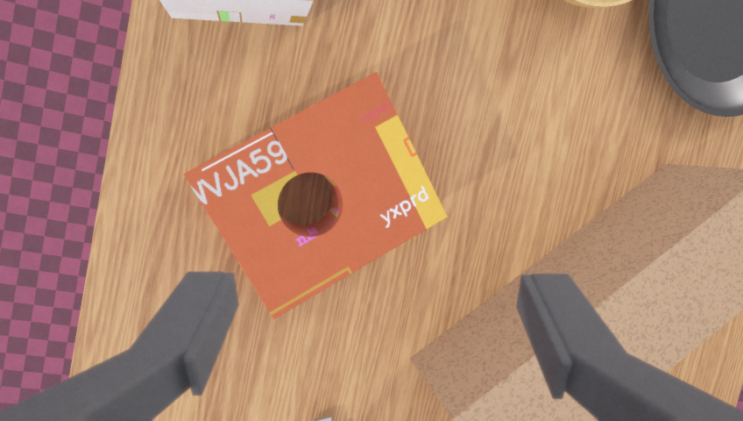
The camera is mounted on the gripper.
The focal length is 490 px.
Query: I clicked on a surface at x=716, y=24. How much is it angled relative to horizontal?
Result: approx. 0°
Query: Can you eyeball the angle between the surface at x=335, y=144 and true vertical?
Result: approx. 90°
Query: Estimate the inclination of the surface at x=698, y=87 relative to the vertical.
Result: approx. 66°
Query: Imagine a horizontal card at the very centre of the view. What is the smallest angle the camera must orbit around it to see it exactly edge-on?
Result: approx. 74°
